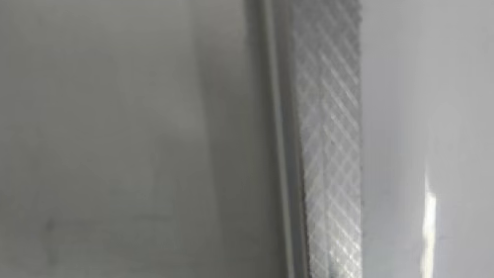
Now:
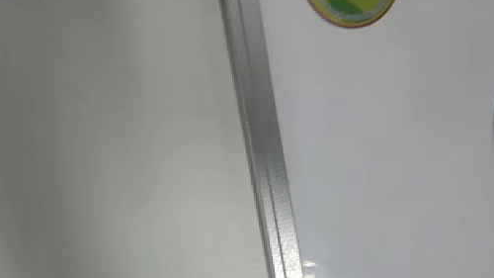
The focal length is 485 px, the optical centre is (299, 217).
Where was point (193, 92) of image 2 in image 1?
out of view
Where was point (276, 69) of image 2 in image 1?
out of view
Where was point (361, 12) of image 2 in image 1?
out of view
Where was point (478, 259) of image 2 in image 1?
out of view
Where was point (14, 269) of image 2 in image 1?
out of view
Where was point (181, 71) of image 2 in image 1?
out of view
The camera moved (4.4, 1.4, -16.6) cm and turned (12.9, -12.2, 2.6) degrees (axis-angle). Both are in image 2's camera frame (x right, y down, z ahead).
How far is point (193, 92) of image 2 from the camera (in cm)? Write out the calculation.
Match in image 1: out of view, so can't triangulate
Depth by eye ≈ 26.6 cm
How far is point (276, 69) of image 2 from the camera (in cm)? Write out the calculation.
Match in image 1: out of view, so can't triangulate
Depth by eye ≈ 26.9 cm
